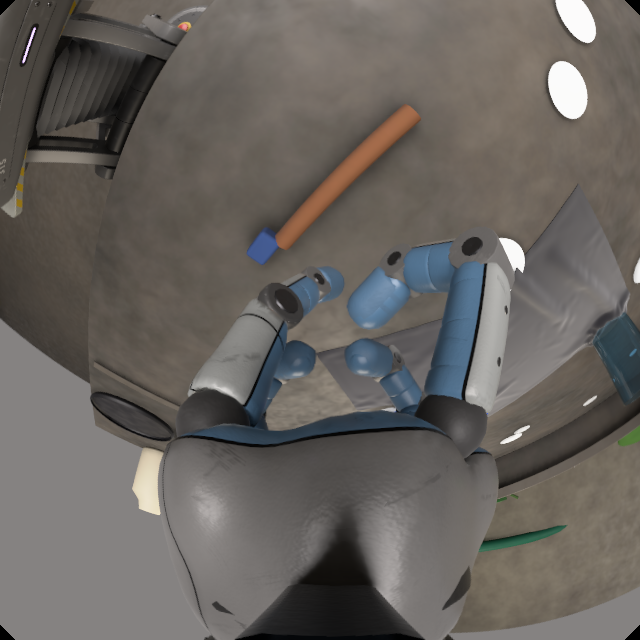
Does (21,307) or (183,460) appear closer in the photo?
(183,460)

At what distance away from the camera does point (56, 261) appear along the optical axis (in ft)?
3.71

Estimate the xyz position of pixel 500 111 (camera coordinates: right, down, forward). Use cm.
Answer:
(17.1, -19.8, 15.5)

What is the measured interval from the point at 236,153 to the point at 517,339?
496 millimetres

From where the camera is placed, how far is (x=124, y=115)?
0.22 m

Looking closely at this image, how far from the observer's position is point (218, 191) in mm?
231

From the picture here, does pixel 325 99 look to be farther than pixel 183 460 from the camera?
Yes

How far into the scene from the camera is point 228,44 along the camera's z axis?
0.13 meters

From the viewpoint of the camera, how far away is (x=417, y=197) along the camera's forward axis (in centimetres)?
23.2

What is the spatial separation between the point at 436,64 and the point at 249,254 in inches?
10.32

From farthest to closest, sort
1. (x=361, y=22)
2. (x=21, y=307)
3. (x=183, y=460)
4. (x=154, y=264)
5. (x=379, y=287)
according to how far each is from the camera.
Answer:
(x=21, y=307) > (x=154, y=264) > (x=361, y=22) > (x=379, y=287) > (x=183, y=460)

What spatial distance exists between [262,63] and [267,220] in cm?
15.8

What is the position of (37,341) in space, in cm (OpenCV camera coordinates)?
(-323.2, 24.6, 179.9)

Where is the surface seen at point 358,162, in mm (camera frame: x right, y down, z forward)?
(32, -132, 195)

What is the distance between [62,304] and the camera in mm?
1406

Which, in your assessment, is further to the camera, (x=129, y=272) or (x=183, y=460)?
(x=129, y=272)

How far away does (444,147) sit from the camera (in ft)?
0.63

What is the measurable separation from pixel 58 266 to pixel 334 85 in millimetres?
2061

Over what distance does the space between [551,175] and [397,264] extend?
29.8cm

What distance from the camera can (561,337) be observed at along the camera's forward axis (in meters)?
0.38

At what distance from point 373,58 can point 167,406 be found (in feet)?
2.50

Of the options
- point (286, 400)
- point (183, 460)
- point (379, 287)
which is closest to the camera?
point (183, 460)

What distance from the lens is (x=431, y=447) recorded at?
30 millimetres
